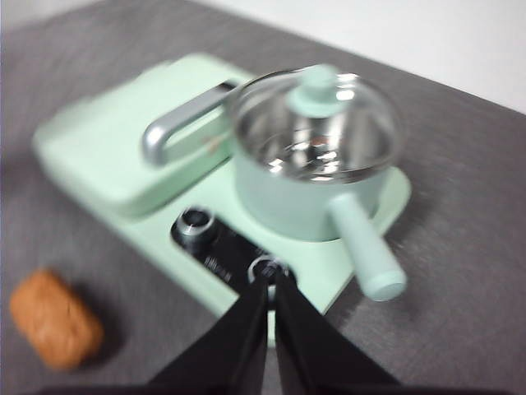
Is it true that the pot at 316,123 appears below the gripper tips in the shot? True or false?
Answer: False.
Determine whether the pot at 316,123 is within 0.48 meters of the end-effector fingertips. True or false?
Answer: True.
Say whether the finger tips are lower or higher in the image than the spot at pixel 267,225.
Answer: Lower.
